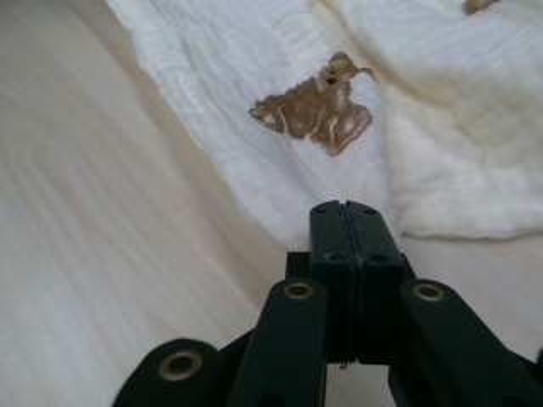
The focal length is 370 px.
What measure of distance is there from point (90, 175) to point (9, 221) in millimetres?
37

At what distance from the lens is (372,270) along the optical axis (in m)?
0.073

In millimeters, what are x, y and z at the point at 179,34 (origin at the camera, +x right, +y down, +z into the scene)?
(-47, -86, 193)

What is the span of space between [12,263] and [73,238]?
0.079 ft

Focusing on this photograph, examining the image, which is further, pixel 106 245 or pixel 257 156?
pixel 106 245

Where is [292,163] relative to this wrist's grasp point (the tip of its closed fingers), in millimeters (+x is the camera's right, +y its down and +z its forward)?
(-11, -24, 28)

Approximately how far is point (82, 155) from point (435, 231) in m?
0.162

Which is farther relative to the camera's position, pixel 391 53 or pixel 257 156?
pixel 391 53

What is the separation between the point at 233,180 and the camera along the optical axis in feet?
0.421

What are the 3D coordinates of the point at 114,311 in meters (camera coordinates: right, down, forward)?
(-0.058, 0.040, 0.141)

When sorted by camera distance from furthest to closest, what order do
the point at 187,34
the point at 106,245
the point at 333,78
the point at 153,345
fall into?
the point at 187,34, the point at 333,78, the point at 106,245, the point at 153,345

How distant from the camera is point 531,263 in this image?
0.133 meters

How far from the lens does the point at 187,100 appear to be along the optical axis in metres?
0.164

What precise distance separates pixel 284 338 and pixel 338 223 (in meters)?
0.039

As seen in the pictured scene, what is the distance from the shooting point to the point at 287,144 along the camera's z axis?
6.02 inches

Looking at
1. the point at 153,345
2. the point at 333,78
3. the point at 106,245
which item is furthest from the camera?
the point at 333,78

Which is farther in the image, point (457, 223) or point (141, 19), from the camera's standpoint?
point (141, 19)

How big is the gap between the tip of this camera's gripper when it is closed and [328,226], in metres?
0.022

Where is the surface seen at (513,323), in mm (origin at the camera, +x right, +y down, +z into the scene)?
(86, 43, 123)

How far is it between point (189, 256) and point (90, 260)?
39 mm

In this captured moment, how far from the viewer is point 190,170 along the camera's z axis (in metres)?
0.170

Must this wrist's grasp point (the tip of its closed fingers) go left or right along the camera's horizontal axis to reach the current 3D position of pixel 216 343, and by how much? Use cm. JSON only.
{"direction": "left", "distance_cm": 3.8}

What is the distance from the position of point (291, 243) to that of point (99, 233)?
0.287 feet

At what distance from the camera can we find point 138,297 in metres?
0.143

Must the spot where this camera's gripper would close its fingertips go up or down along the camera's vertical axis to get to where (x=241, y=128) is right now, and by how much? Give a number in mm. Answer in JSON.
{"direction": "up", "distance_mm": 40}

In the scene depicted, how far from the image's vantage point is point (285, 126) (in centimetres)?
16.2

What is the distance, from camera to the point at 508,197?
0.144 m
